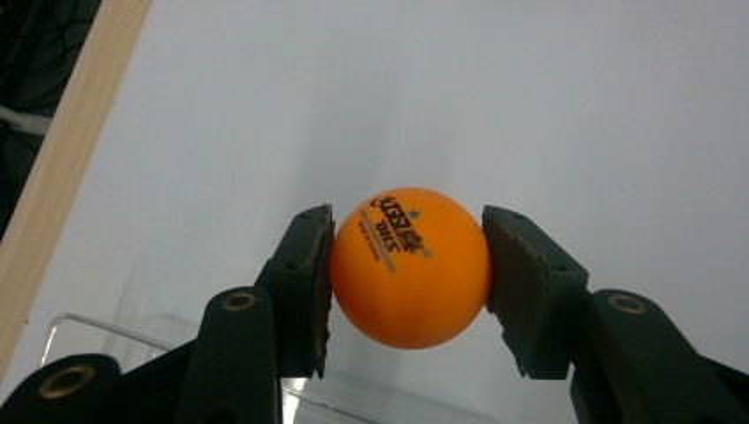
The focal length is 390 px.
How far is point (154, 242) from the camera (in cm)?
30.8
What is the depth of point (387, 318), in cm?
7.5
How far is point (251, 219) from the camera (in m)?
0.291
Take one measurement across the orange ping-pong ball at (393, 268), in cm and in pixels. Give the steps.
Actual size ≈ 3.4 cm
Endpoints: (331, 268), (490, 268)
Apparent size = 490 - 331 = 159 px
